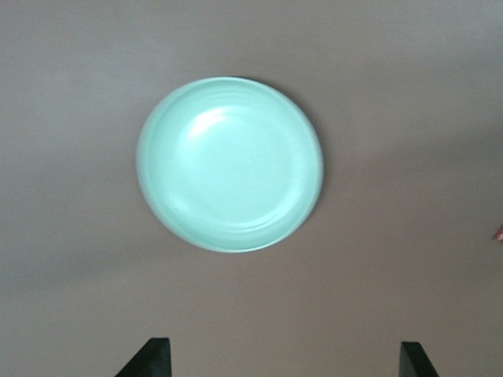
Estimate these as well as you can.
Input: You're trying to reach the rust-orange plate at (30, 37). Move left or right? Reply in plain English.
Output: This photo doesn't show any rust-orange plate.
